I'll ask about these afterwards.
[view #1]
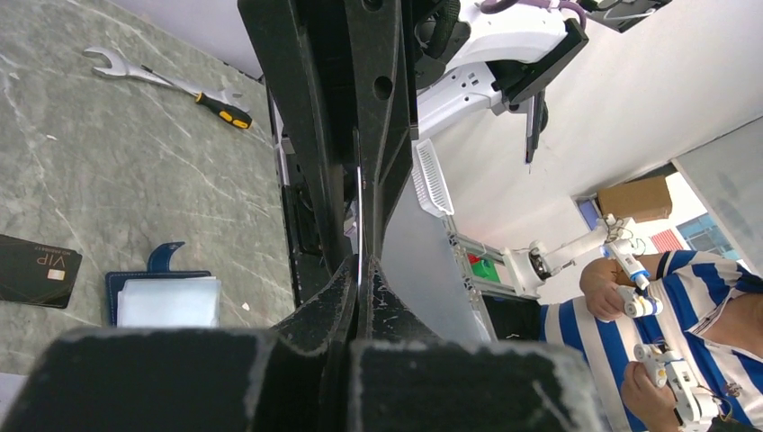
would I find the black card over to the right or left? left
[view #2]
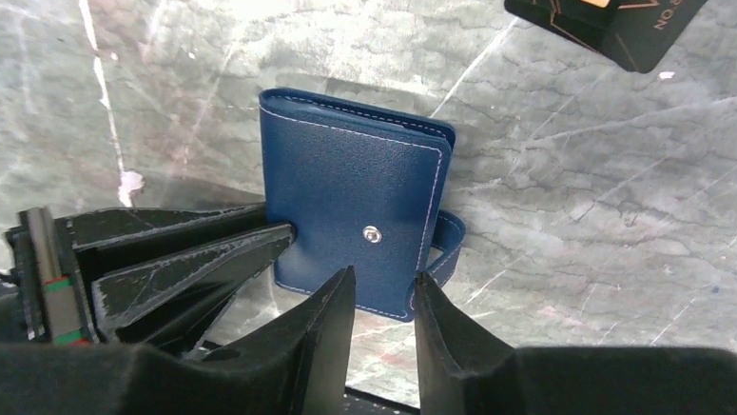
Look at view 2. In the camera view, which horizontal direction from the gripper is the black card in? right
